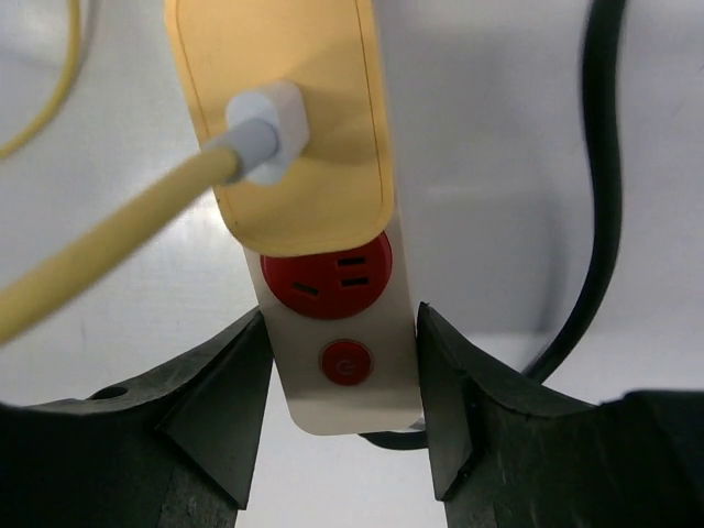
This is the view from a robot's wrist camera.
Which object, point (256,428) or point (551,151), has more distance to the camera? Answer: point (551,151)
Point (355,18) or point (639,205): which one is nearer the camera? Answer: point (355,18)
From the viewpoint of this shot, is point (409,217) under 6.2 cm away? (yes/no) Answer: No
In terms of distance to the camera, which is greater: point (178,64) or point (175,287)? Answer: point (175,287)
